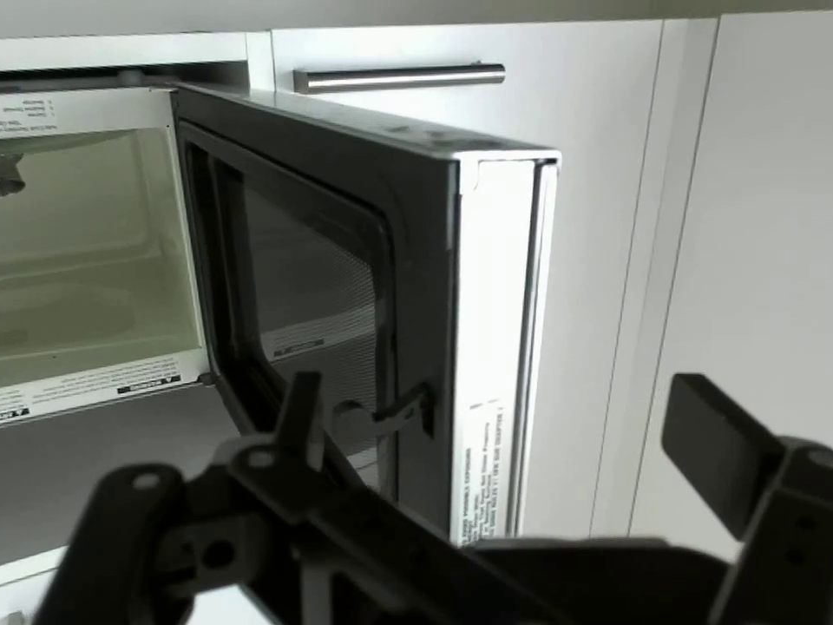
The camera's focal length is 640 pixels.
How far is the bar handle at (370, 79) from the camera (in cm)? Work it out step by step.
True size: about 17.6 cm
Edges: (293, 82), (504, 75)
Size in pixels = sqrt((504 - 293)^2 + (82 - 75)^2) = 211 px
Distance = focal length * true size / size in pixels = 640 * 17.6 / 211 = 53.4 cm
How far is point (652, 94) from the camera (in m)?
0.639
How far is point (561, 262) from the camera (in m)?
0.679
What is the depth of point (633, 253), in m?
0.716
